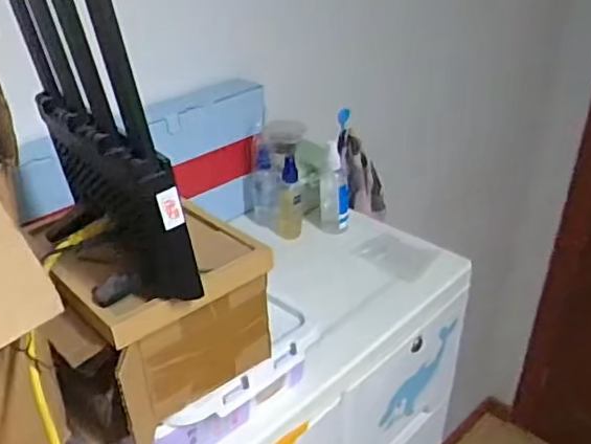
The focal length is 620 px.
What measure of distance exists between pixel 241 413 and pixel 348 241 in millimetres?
329

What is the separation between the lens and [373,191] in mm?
1136

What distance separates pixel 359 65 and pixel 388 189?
33.9 centimetres

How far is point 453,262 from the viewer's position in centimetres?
74.8

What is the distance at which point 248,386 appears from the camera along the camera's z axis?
55.5cm

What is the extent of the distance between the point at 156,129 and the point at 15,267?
0.455m

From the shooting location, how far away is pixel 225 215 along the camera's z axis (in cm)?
92.3

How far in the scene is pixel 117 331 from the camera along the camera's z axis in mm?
420

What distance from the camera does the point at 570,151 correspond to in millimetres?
1434

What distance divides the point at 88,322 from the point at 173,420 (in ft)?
0.372

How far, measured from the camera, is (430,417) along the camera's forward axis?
34.01 inches

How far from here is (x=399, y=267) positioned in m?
0.793

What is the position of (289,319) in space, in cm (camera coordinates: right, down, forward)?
(-0.6, 9.8, 62.3)

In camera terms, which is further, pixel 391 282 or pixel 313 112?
pixel 313 112

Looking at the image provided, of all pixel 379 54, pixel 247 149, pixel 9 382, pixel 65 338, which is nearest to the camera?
pixel 9 382

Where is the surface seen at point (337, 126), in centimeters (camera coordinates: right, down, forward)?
(7.5, -17.2, 111.8)

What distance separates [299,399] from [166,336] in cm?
22.4

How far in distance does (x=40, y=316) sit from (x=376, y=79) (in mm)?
1336

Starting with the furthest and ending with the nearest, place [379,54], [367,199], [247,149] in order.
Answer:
[379,54]
[367,199]
[247,149]

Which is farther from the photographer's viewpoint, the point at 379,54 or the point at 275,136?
the point at 379,54

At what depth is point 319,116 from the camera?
113.9cm

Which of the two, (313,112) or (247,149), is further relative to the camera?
(313,112)

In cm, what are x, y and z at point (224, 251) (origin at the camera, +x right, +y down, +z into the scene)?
(-5.6, 2.4, 48.8)
